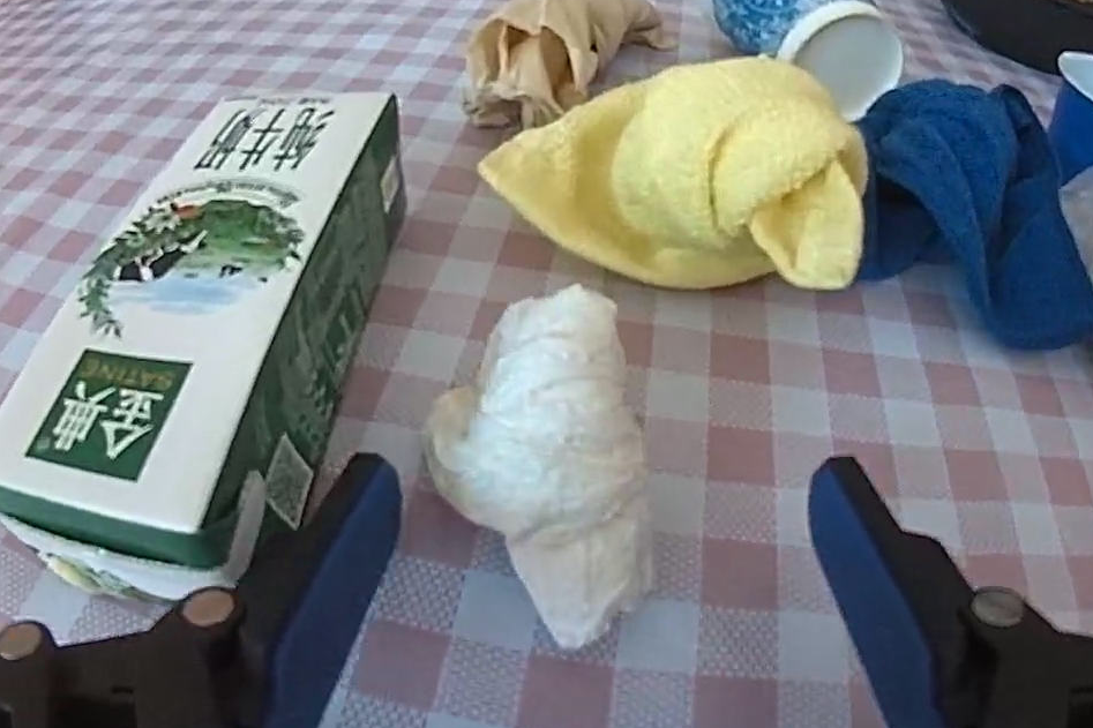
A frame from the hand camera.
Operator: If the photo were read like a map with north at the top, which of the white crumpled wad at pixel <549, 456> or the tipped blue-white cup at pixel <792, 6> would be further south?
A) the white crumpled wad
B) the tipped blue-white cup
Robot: A) the white crumpled wad
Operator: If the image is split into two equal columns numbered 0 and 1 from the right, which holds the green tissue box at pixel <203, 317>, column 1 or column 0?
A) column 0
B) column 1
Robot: B) column 1
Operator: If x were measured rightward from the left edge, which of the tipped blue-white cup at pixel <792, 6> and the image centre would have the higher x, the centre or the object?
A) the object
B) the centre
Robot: A) the object
